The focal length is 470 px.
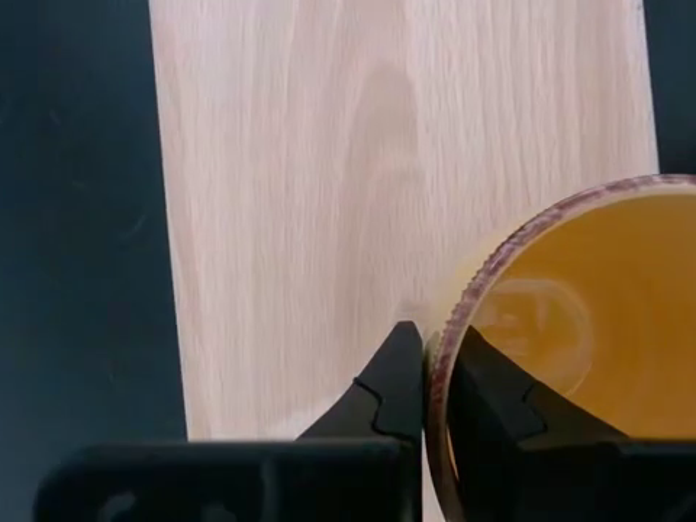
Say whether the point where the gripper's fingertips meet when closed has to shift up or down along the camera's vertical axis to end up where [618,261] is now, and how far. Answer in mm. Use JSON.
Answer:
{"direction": "up", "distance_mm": 20}

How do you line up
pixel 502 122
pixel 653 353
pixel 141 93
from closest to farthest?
pixel 653 353, pixel 502 122, pixel 141 93

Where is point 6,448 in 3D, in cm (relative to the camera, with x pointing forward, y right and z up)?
(25.6, -17.6, -9.7)

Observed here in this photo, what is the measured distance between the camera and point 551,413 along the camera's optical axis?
0.061 metres

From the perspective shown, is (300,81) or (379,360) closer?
(379,360)

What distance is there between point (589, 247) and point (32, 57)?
28.0 centimetres

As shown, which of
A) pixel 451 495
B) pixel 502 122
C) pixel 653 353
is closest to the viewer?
pixel 451 495

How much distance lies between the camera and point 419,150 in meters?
0.185

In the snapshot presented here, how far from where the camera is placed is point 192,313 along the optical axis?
0.197m

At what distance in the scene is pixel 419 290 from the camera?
18.5 centimetres

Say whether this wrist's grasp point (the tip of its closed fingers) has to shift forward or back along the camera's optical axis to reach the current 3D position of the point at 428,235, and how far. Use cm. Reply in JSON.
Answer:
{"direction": "forward", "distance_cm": 7.7}

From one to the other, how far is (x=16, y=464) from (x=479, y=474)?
0.903 ft

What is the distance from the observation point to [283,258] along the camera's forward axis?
192 millimetres

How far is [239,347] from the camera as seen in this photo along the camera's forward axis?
0.639ft

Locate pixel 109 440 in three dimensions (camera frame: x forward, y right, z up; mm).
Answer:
(248, -121, -91)

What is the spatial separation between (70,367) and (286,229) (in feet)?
0.482

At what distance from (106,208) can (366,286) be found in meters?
0.146

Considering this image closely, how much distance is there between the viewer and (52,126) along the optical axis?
0.251 meters

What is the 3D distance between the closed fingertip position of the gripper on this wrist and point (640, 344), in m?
0.068

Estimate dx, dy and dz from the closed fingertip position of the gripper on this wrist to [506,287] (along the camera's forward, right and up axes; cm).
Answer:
(3.8, 3.1, 1.2)

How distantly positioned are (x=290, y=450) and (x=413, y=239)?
0.155 m

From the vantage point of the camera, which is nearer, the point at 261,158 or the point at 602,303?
the point at 602,303

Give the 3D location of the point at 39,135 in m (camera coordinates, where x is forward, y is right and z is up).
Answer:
(0.252, -0.156, 0.064)

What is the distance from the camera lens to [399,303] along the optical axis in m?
0.186

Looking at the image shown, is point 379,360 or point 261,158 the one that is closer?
point 379,360

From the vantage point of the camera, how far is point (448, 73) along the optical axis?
0.184m
